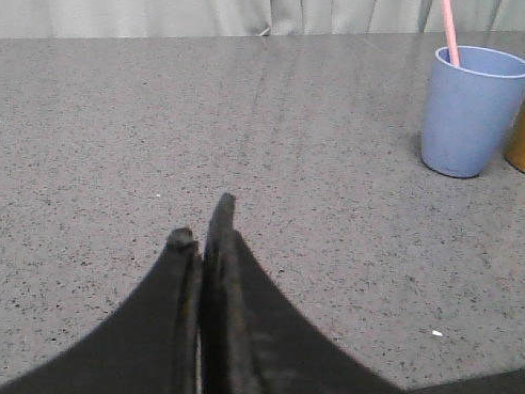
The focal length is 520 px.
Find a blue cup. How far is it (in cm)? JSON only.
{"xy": [474, 99], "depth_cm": 43.9}
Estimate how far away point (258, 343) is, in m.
0.073
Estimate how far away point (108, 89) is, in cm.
63.8
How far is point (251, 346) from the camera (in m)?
0.072
